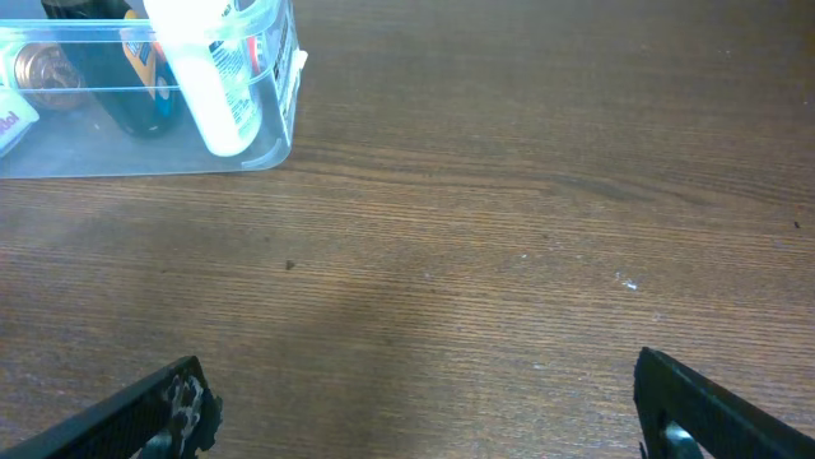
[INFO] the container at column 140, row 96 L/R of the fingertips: Left
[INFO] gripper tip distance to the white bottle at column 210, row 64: 0.167 m
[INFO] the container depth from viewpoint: 0.199 m
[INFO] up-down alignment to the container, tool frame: 0.047 m up
